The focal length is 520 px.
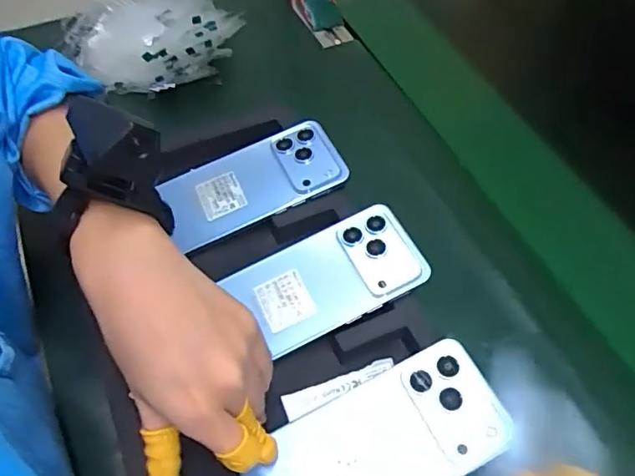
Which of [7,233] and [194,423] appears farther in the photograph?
[7,233]

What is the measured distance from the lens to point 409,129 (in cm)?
53.5

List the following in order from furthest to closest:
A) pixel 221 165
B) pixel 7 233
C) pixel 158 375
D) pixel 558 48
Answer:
pixel 558 48 > pixel 221 165 > pixel 7 233 > pixel 158 375

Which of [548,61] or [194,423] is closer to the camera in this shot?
[194,423]

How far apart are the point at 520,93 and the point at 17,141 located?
539 millimetres

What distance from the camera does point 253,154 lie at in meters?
0.45

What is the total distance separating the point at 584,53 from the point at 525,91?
72mm

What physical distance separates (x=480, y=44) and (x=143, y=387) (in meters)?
0.57

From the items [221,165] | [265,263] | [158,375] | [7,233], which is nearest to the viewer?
[158,375]

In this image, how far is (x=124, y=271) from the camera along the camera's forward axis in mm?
259

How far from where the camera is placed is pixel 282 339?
365 millimetres

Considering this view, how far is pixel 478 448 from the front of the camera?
1.028 ft

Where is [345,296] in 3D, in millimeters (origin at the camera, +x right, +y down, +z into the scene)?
(20, 43, 377)

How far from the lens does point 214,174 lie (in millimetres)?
446

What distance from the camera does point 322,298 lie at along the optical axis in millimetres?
380

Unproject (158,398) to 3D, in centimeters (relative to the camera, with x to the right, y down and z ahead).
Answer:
(-7.8, 7.9, 25.6)

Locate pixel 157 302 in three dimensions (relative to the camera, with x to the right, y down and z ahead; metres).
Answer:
(-0.079, 0.032, 0.259)

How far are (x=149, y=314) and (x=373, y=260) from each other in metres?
0.18

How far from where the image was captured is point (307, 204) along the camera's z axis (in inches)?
16.79

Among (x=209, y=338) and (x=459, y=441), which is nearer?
(x=209, y=338)

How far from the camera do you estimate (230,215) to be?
42.6 cm

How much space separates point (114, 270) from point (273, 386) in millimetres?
147
